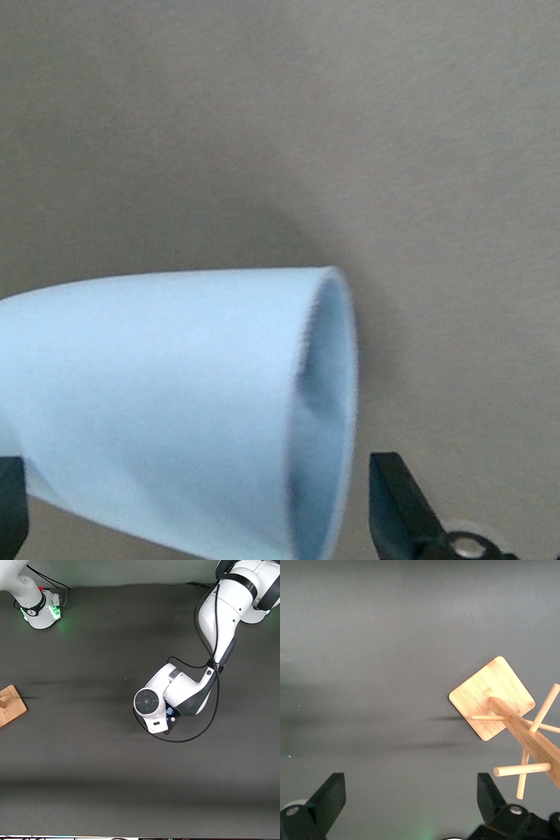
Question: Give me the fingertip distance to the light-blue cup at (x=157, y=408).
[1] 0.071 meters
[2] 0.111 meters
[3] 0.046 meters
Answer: 3

